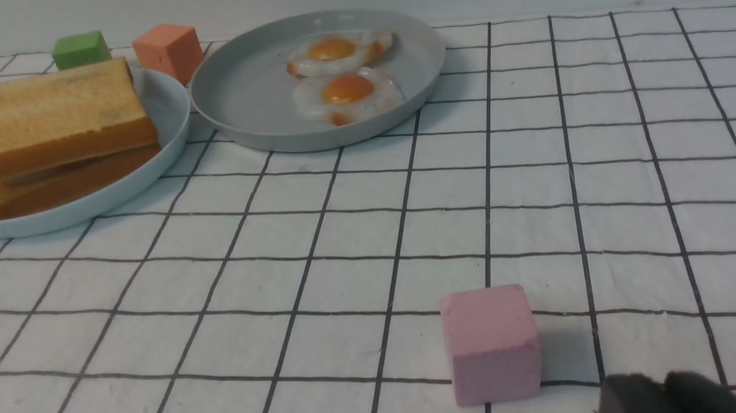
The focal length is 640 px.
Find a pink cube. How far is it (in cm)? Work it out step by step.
Pixel: (492, 343)
Endpoints: (483, 288), (502, 402)
Size in the image = sqrt((502 - 483)**2 + (402 - 288)**2) = 116 px
True size ~ 4.8 cm
Depth = focal length * true size / size in the image = 640 * 4.8 / 116 = 26.5 cm
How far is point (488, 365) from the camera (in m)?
0.251
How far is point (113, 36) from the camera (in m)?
0.597
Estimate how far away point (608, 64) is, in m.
0.458
